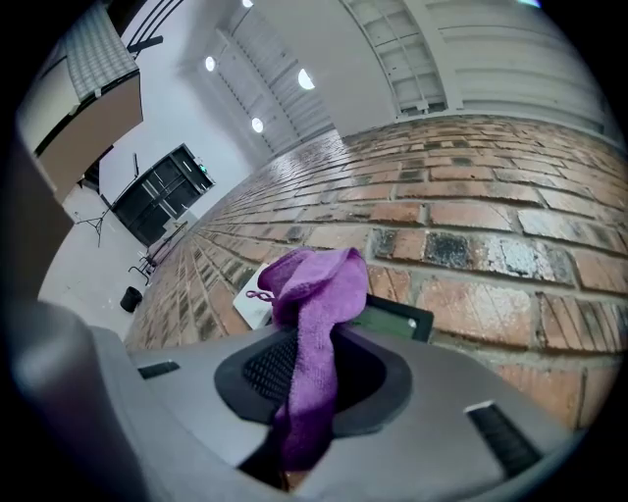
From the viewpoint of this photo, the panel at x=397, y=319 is 101mm away.
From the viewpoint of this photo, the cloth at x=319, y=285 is 95mm away.
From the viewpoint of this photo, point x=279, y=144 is 4834mm away.
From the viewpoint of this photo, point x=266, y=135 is 4758mm away.
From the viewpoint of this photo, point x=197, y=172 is 4039mm away.
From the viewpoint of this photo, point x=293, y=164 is 1025mm away.
